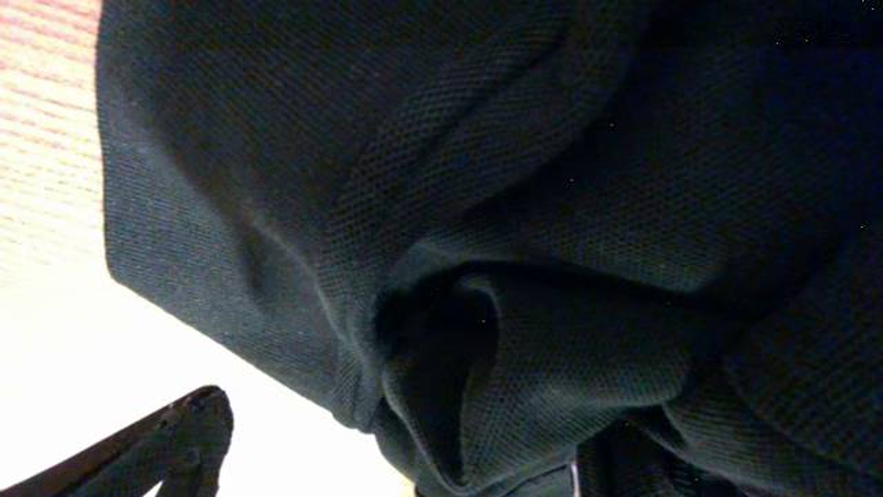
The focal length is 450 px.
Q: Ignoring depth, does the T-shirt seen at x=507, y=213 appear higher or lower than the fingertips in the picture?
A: higher
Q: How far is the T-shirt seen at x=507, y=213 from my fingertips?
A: 50 mm
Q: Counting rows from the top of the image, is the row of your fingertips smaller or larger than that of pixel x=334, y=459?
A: smaller
